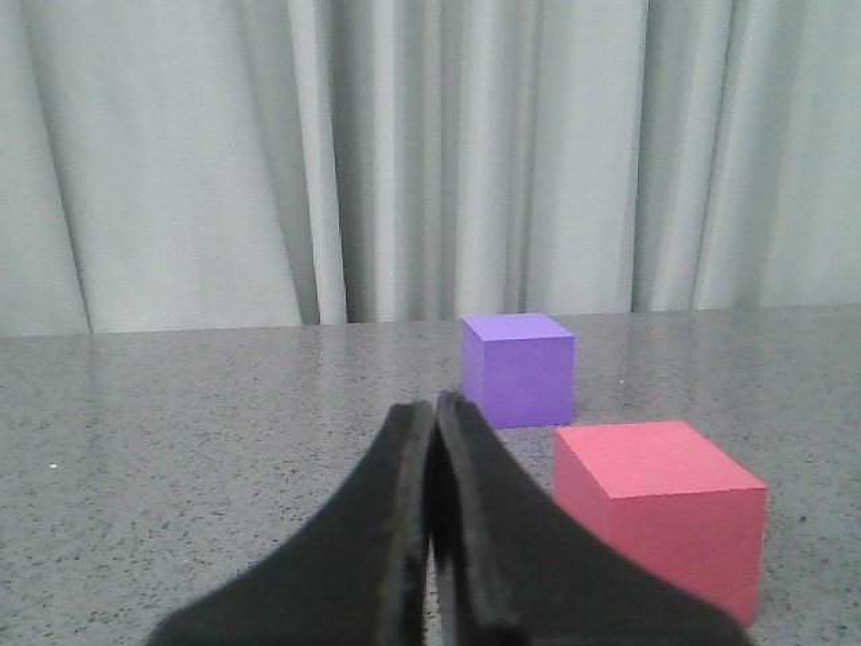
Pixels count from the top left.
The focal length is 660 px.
Input: To slip past the pink-red cube at x=647, y=485 without contact, should the gripper travel along the right or left part of the frame?
Output: left
Input: If a ripple spread out evenly in all directions from the camera, which object would it pass first, the pink-red cube at x=647, y=485 or the purple cube at x=518, y=355?
Output: the pink-red cube
Input: If detections are sorted by top-left-origin y in descending order, which comes first, the pink-red cube at x=647, y=485 or the purple cube at x=518, y=355?
Output: the pink-red cube
Input: Which direction, left or right, would you tug the pink-red cube at x=647, y=485 to get it farther from the middle of the image?
Output: right
